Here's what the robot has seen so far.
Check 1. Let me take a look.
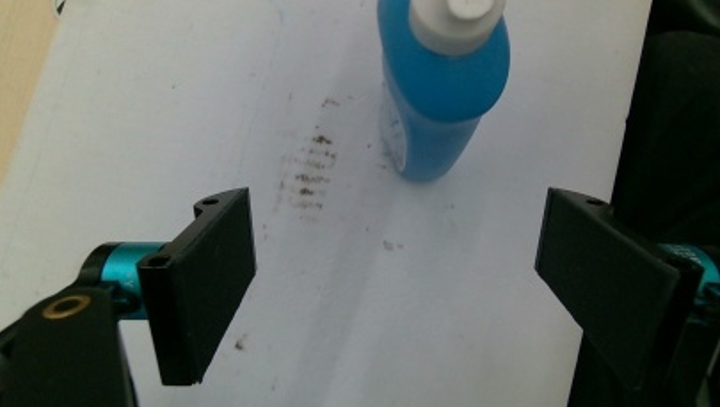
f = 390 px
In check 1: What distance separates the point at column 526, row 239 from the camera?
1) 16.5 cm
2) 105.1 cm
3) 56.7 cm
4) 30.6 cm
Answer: 4
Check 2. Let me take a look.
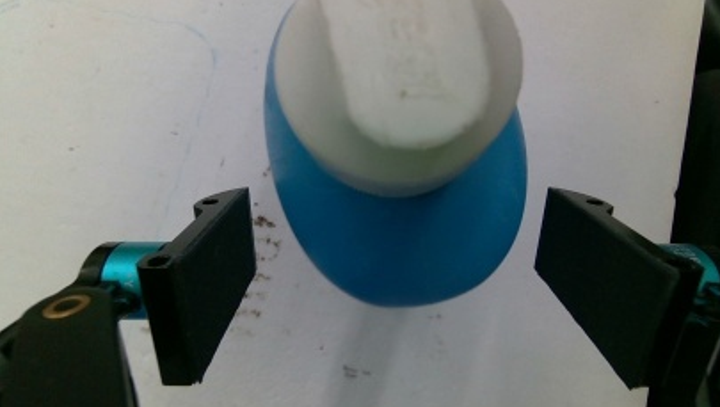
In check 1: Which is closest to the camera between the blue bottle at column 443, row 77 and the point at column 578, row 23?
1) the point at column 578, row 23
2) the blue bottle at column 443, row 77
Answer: 2
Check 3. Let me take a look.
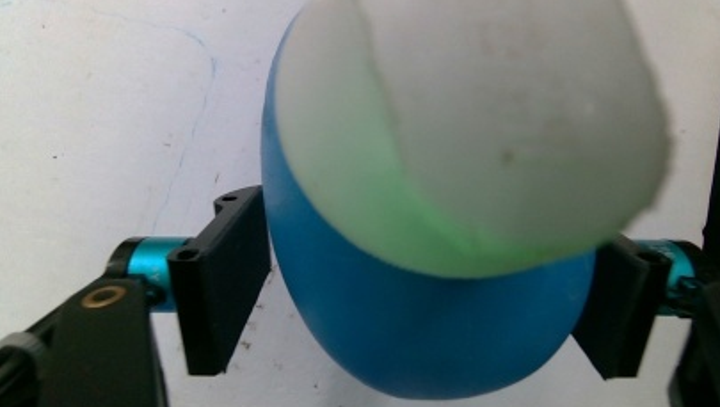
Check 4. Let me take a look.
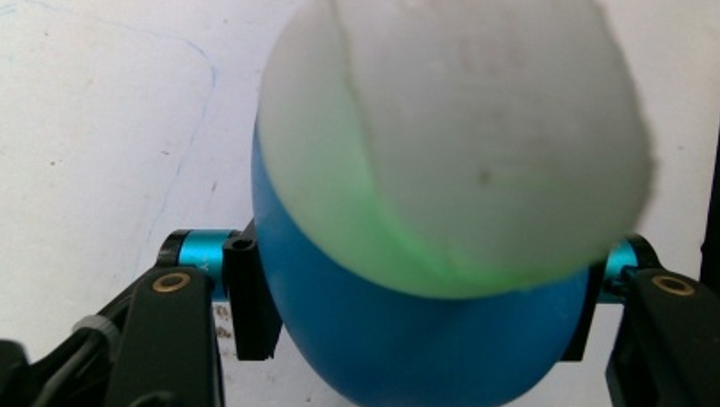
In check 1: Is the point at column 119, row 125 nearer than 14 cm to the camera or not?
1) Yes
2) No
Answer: 2
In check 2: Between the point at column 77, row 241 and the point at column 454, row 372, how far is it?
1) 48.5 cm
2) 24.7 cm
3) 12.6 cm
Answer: 2
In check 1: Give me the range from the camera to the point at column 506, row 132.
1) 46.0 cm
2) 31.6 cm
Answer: 2
